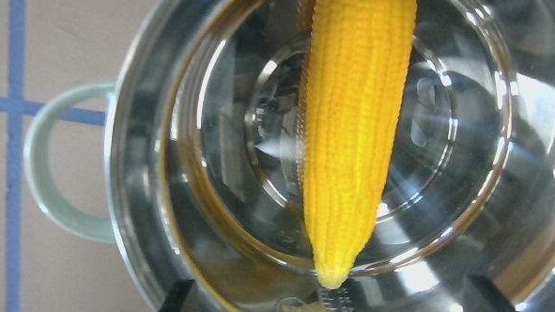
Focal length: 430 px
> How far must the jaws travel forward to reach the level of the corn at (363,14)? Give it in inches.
2.1in
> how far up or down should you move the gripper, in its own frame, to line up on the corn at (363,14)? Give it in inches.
4.2in up
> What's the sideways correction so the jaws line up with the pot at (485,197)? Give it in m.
0.104m to the right
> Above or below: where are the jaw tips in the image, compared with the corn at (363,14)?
below
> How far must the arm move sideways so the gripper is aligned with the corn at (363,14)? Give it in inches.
0.8in to the right
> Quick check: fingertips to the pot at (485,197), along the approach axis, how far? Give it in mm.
104mm
